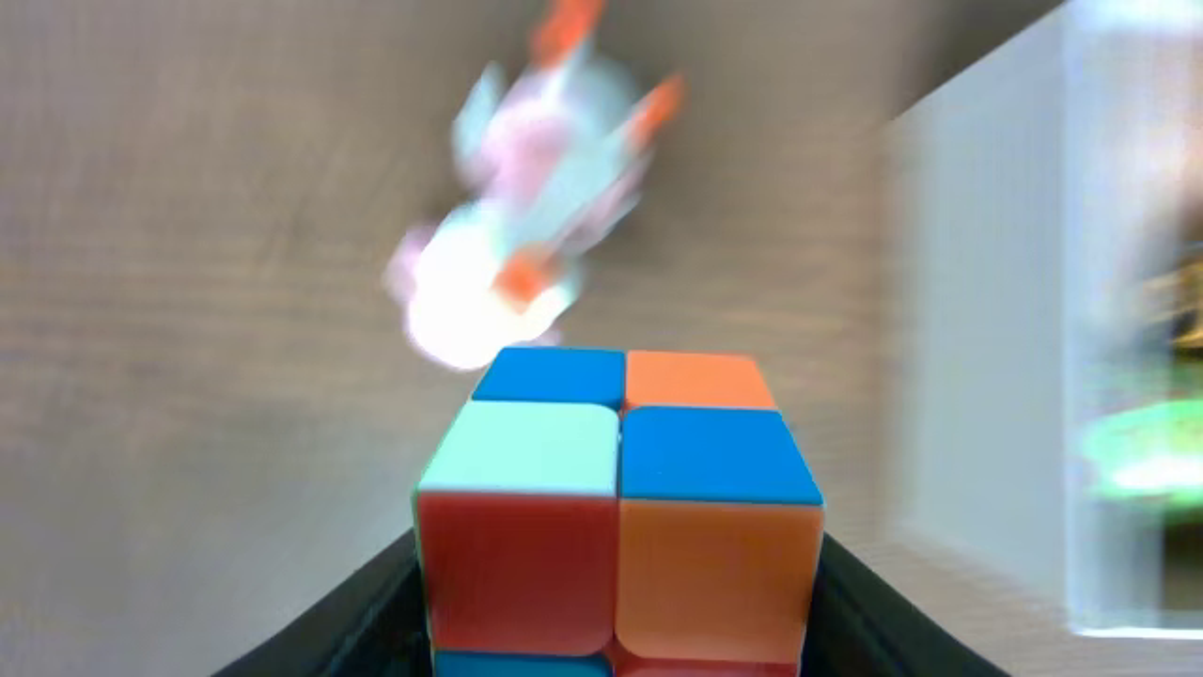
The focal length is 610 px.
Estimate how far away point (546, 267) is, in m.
0.22
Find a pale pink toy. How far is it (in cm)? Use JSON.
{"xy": [553, 138], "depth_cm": 21.3}
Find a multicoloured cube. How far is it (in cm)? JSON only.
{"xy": [621, 499], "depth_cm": 7.2}
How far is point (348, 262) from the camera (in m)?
0.25
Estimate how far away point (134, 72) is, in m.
0.24
